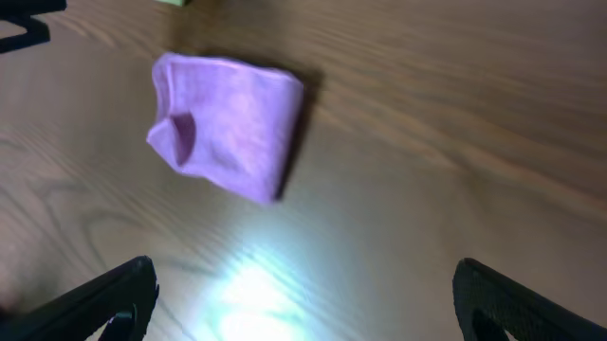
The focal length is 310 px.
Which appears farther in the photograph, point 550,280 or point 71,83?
point 71,83

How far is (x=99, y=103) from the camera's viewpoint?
0.399 metres

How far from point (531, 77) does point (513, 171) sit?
0.264ft

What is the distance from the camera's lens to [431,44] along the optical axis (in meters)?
0.279

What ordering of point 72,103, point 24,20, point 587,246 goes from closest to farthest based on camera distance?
point 587,246, point 24,20, point 72,103

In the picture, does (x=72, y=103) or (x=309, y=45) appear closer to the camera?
(x=309, y=45)

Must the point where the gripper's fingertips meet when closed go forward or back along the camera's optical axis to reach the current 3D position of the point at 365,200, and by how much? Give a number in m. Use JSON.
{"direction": "forward", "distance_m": 0.183}

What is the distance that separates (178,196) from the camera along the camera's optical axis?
1.114 ft

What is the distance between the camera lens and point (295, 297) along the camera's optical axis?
28.3 cm

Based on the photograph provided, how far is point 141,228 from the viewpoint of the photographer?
348mm

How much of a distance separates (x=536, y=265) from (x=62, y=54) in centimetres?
60.8

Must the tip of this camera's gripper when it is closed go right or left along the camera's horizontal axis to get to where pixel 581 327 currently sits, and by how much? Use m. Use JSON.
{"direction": "right", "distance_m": 0.053}

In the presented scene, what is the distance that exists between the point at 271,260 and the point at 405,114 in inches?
7.27

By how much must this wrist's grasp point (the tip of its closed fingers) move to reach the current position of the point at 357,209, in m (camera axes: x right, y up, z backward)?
(0.051, -0.002, -0.184)

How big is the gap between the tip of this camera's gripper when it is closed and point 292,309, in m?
0.210

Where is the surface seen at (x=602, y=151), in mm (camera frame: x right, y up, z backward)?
(226, 14, -228)

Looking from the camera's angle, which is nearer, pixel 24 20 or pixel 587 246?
pixel 587 246

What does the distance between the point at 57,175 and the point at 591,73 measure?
1.899 ft

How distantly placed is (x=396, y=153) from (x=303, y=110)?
101mm

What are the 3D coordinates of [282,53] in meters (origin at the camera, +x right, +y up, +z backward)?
(-0.020, 0.123, -0.325)

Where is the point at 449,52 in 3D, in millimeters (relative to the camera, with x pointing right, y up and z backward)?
(132, 104, -273)

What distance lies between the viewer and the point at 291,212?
297 mm

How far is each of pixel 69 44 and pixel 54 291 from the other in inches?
13.22

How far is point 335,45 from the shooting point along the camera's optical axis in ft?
1.011

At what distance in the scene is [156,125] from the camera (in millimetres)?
301

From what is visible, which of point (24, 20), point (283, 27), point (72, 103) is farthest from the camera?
point (72, 103)

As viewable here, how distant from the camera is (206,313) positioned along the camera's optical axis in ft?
1.012
